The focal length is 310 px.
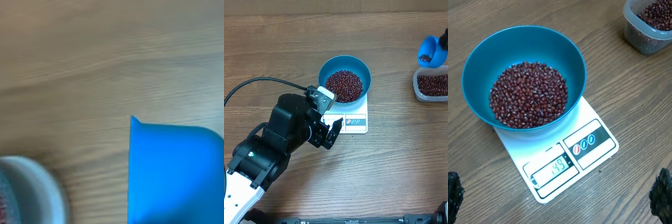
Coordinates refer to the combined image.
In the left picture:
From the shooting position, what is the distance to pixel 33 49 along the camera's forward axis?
0.442 m

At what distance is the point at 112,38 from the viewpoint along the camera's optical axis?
0.395 metres

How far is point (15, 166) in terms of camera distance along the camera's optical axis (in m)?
0.362

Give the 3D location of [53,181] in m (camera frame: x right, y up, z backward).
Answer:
(-0.070, -0.084, -0.382)

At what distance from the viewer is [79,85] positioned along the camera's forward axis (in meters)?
0.404

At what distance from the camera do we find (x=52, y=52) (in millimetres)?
428

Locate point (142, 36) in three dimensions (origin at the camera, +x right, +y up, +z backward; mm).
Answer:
(37, 90, -379)

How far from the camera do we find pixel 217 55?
13.36 inches

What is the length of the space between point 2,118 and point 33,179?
12.3 cm

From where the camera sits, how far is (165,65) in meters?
0.362

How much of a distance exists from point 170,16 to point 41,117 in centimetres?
20.6

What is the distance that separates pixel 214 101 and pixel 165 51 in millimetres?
82

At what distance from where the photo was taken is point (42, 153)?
1.348 feet

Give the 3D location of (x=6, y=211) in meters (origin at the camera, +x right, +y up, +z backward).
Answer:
(-0.116, -0.111, -0.350)

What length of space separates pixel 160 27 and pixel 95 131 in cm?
14.7

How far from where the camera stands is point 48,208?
0.359 metres

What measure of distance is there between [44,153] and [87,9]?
0.640 feet

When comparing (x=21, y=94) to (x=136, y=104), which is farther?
(x=21, y=94)

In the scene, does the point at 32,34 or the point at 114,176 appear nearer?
the point at 114,176

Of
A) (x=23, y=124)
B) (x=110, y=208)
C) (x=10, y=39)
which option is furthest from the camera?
(x=10, y=39)

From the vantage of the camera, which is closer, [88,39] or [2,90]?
[88,39]

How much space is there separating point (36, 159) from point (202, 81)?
9.06 inches

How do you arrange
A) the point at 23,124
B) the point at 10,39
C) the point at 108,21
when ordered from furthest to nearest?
the point at 10,39 > the point at 23,124 > the point at 108,21
